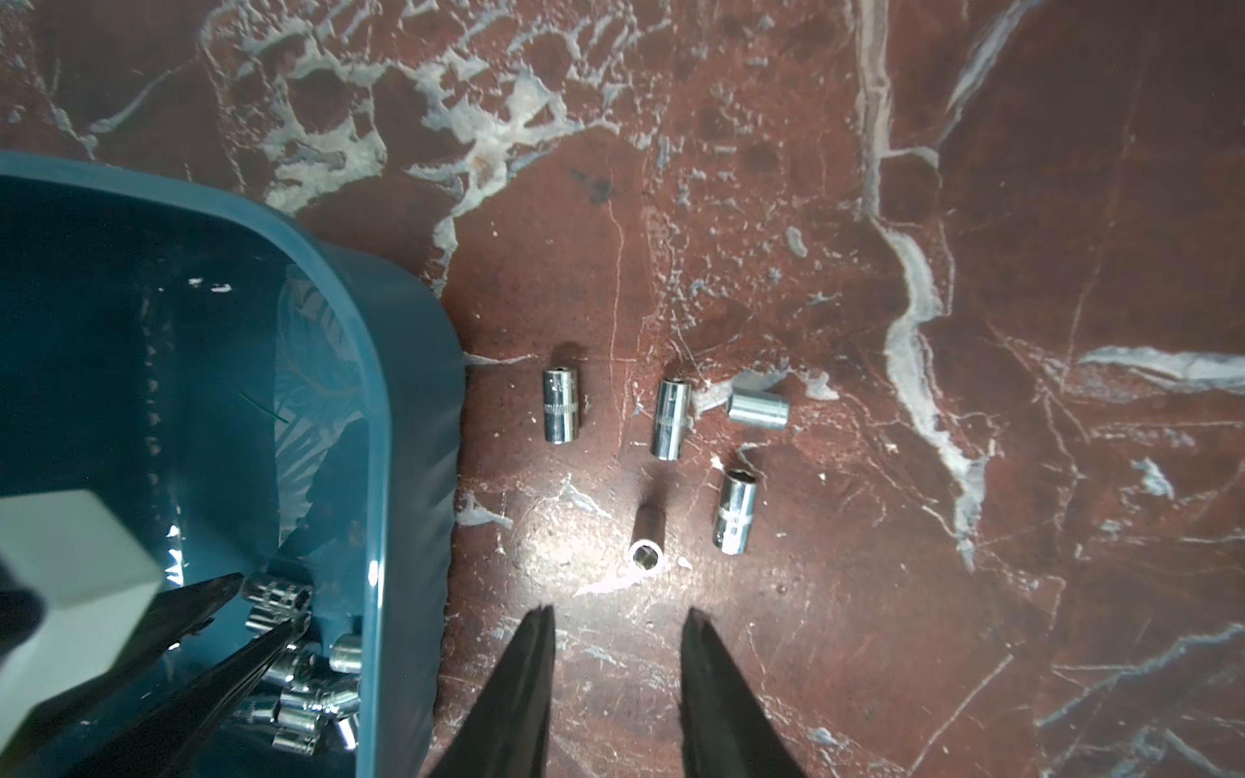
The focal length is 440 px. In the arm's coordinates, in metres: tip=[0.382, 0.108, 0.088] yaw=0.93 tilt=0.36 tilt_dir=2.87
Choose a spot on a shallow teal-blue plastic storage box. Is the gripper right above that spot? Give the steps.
Shallow teal-blue plastic storage box: pixel (231, 365)
Spot straight below the gripper: (641, 497)
Offset right in the picture ≈ -0.174 m
Offset up in the picture ≈ 0.044 m
Picture right, in the arm's axes = (cos(yaw), sin(yaw)) = (cos(0.93), sin(0.93)) = (0.598, 0.802)
Picture up, in the arm's axes = (-sin(yaw), cos(yaw)) = (-0.802, 0.598)
Move = offset right × picture right + offset up × picture up = -0.174 × (0.598, 0.802) + 0.044 × (-0.802, 0.598) = (-0.139, -0.113) m
Target = tip + move = (0.382, 0.108) + (-0.139, -0.113) = (0.243, -0.005) m
Length of the move = √((-0.139)² + (-0.113)²) = 0.179 m
Lined up (within 0.02 m)? 0.179 ≥ 0.02, so no
